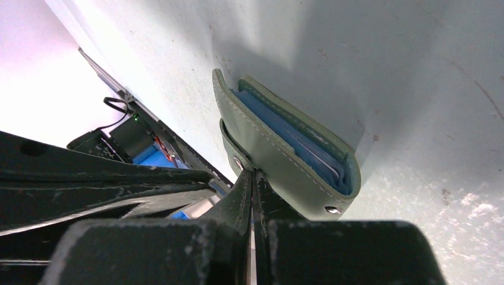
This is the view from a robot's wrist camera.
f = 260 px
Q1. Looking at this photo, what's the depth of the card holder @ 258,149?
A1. Looks like 11.4 centimeters.

